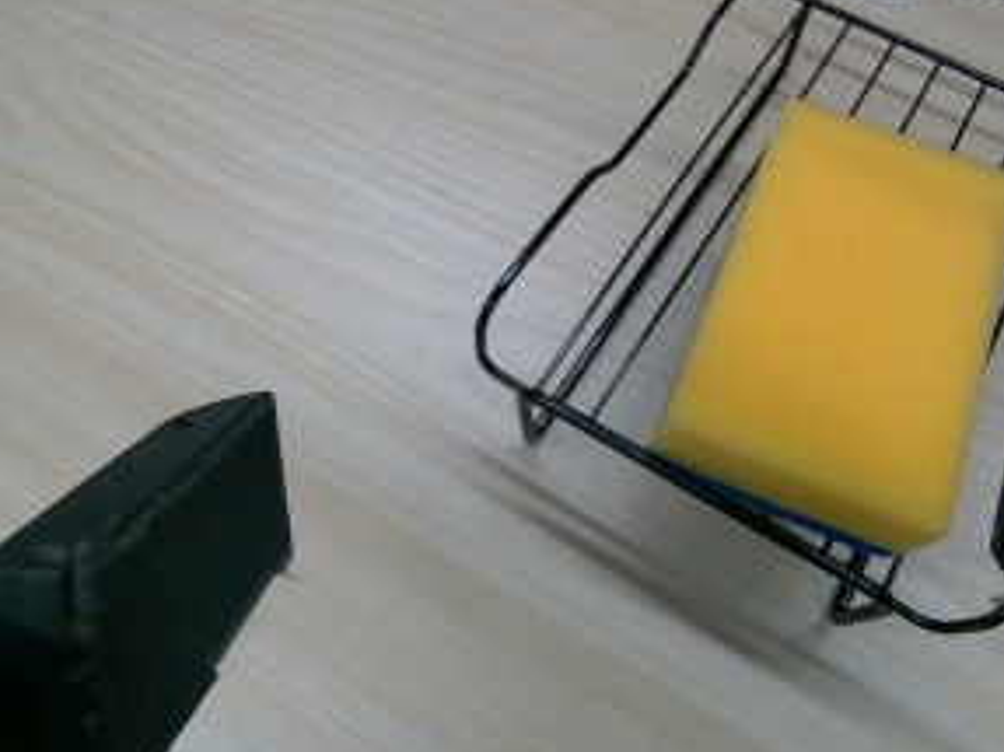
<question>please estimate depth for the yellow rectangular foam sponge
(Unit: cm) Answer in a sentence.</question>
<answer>I'd estimate 18.3cm.</answer>
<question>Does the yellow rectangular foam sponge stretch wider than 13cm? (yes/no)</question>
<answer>no</answer>
